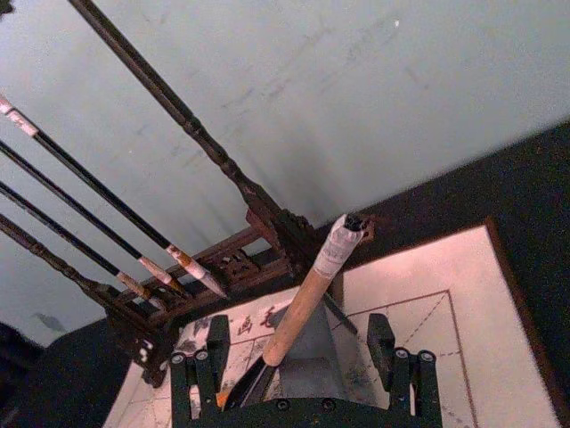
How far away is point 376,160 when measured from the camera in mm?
374

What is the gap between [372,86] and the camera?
1.061 feet

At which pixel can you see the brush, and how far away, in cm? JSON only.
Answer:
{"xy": [307, 285], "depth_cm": 19.2}

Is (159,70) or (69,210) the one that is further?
(69,210)

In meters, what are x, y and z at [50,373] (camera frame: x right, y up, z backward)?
(-0.473, -0.323, -0.705)

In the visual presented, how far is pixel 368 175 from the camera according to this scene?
388 mm

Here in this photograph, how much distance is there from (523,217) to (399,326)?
128 millimetres

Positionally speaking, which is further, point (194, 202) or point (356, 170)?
point (194, 202)

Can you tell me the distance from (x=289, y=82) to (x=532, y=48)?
0.664 feet

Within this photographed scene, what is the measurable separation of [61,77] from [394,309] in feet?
1.329

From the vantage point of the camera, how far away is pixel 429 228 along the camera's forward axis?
322 millimetres

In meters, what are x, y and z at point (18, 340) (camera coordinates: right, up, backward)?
(-0.653, -0.311, -0.857)

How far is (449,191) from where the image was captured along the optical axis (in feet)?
1.119

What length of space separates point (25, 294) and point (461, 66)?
860mm

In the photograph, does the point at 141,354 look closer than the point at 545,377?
No

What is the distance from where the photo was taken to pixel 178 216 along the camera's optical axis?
0.484m

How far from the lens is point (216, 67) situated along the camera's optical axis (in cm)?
33.6

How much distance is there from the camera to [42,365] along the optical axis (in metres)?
0.772
